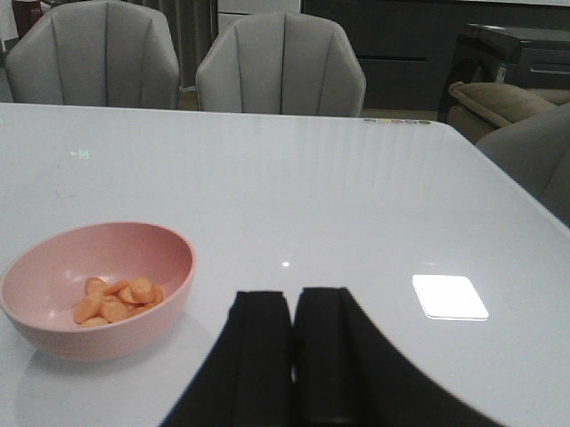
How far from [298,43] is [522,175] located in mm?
776

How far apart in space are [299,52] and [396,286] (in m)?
1.008

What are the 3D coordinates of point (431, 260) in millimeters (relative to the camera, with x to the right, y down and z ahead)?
(156, 60, 460)

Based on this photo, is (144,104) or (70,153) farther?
(144,104)

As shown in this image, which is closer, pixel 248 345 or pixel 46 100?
pixel 248 345

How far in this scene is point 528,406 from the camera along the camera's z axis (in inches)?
11.99

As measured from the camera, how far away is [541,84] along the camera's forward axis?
5.215ft

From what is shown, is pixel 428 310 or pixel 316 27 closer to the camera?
pixel 428 310

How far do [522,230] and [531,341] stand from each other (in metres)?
0.200

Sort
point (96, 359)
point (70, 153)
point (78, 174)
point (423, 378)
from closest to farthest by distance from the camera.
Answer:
1. point (423, 378)
2. point (96, 359)
3. point (78, 174)
4. point (70, 153)

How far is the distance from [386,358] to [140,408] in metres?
0.257

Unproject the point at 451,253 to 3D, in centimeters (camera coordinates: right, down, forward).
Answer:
(18.1, 5.4, 47.2)

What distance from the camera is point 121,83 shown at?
4.345 feet

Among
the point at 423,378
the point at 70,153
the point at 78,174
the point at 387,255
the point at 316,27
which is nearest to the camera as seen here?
the point at 423,378

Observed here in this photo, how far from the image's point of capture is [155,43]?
49.24 inches

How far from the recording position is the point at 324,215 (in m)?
0.531

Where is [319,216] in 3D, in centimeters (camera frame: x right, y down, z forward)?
(4.5, 1.6, 52.9)

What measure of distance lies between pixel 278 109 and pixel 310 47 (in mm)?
199

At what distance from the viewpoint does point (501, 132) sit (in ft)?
2.449

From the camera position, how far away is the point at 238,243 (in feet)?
1.536

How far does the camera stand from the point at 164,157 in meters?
0.672

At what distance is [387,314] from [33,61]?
126.0 centimetres

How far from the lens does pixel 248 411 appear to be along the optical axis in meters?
0.074
